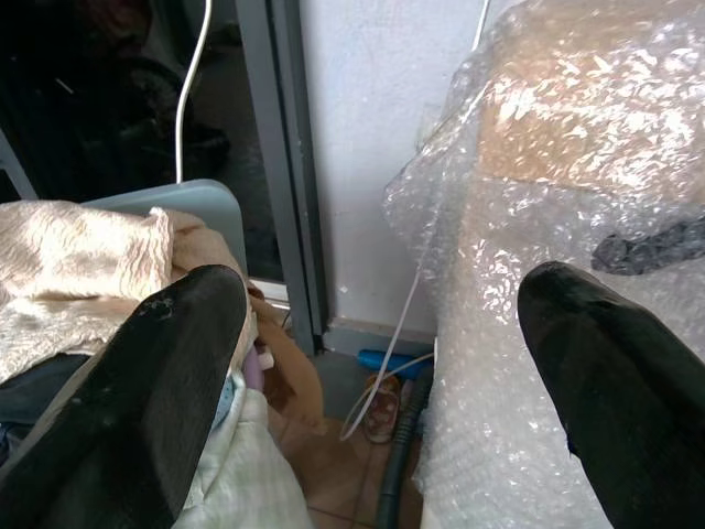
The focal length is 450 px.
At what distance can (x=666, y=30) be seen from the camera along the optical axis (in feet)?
0.560

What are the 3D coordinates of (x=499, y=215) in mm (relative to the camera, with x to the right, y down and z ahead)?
(70, -24, 218)

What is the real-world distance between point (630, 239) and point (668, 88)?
0.061 meters

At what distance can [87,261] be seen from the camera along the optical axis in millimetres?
314

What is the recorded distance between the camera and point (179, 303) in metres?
0.074

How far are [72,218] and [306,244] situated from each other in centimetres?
59.1

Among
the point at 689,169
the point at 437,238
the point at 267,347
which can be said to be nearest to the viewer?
the point at 689,169

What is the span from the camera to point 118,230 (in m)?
0.323

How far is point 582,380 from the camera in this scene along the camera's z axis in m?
0.077

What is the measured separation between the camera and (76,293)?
0.989 ft

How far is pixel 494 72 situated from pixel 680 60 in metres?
0.074

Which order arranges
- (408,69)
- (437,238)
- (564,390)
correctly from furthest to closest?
(408,69) → (437,238) → (564,390)

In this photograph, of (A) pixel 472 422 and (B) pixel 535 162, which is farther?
(A) pixel 472 422

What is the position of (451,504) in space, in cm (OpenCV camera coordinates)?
(6.9, 17.6, 32.5)

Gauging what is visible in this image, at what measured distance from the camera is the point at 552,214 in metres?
0.203

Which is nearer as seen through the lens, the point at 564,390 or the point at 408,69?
the point at 564,390

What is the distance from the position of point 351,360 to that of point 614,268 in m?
0.882

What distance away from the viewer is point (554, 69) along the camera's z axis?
191 mm

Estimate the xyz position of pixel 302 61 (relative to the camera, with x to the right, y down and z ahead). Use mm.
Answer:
(-91, -334, 733)

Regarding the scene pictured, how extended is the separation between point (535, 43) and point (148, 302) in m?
0.200

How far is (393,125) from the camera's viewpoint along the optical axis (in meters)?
0.771

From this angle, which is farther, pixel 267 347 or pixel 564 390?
pixel 267 347

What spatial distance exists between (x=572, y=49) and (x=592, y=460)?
0.174 m
